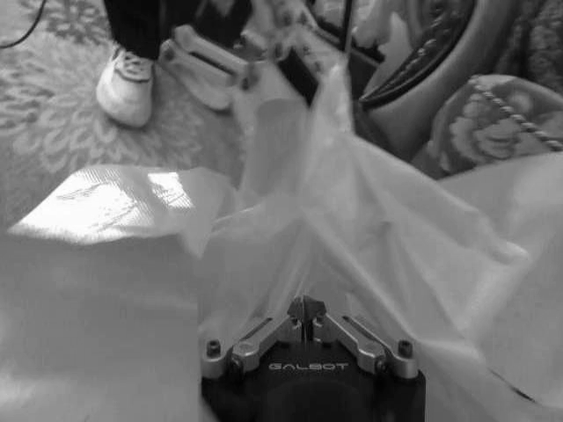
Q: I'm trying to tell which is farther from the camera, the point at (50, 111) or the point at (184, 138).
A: point at (184, 138)
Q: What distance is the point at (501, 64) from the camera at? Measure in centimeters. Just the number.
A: 69.7
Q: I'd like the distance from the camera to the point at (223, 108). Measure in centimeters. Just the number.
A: 82.8
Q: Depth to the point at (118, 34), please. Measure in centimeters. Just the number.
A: 62.4
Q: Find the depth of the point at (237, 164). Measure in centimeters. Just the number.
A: 75.8
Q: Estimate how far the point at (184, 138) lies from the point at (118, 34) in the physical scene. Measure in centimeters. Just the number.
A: 21.1
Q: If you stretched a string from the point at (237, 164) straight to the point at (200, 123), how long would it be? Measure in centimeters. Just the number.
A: 13.7
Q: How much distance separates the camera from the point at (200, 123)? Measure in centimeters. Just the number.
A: 77.2
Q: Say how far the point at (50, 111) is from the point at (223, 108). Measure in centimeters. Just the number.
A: 40.2
